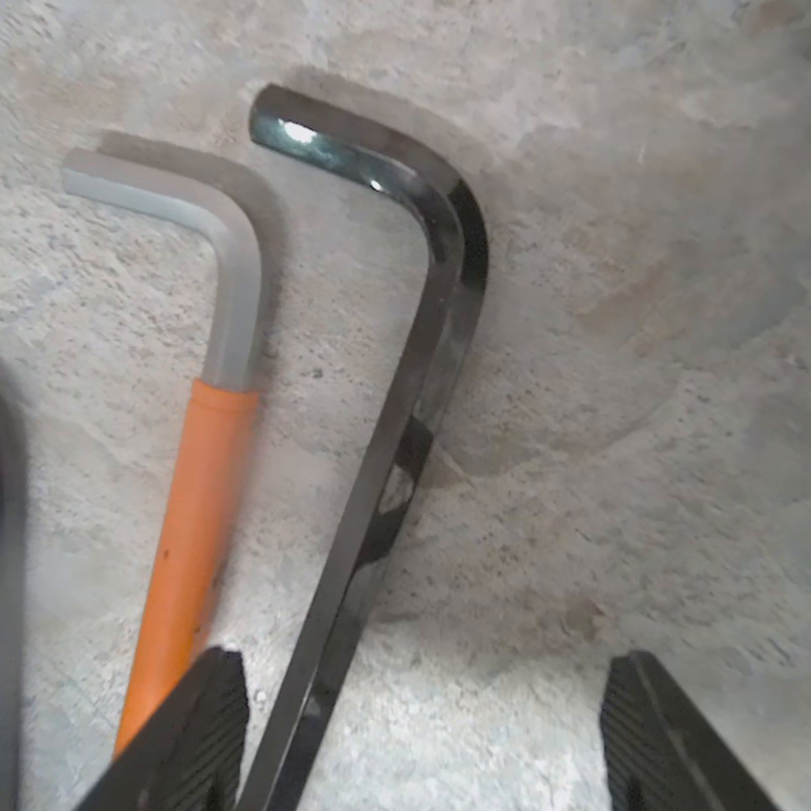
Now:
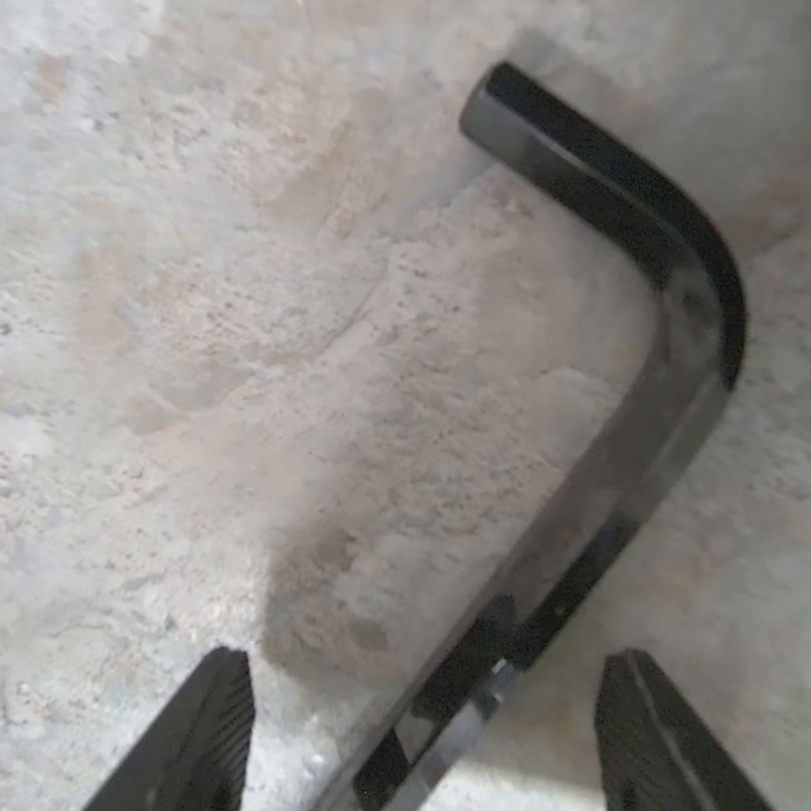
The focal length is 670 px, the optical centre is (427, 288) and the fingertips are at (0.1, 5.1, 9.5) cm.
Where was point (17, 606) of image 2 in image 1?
[271, 619]
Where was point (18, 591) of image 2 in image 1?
[276, 605]
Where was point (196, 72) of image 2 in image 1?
[538, 196]
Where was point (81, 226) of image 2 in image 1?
[406, 300]
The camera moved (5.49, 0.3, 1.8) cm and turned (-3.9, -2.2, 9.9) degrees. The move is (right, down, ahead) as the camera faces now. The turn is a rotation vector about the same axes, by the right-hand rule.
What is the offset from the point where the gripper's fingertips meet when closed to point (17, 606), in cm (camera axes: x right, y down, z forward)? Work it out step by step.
Match in image 1: (271, 619)
Lens distortion: small
With the camera's turn undone = (271, 619) rotated by (3.9, 2.2, -9.9) degrees = (355, 581)
Shift in x = 355 - 17 = 338 px
Pixels from centre = 355 - 427 = -72 px
Depth = (focal length * move right - pixels from centre * move ahead) / shift = (670 * 5.49 - (-72) * 1.8) / 338 = (3678.3 - (-129.6)) / 338 = 3807.9 / 338 = 11.3 cm
Right of the camera: about -6.9 cm
Down from the camera: about 5.0 cm
Offset = (right, down, depth) - fingertips = (-6.9, 5.0, 11.3) - (0.1, 5.1, 9.5) = (-7.0, -0.1, 1.8) cm
Would the fingertips close on that exact spot? no
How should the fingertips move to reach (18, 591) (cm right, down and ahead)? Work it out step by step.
Match in image 1: (276, 605)
Lens distortion: small
With the camera's turn undone = (276, 605) rotated by (3.9, 2.2, -9.9) degrees = (357, 567)
Shift in x = 357 - 18 = 339 px
Pixels from centre = 357 - 427 = -70 px
Depth = (focal length * move right - pixels from centre * move ahead) / shift = (670 * 5.49 - (-70) * 1.8) / 339 = (3678.3 - (-126)) / 339 = 3804.3 / 339 = 11.2 cm
Right of the camera: about -6.8 cm
Down from the camera: about 4.7 cm
Offset = (right, down, depth) - fingertips = (-6.8, 4.7, 11.2) - (0.1, 5.1, 9.5) = (-6.9, -0.4, 1.7) cm
Would the fingertips close on that exact spot? no
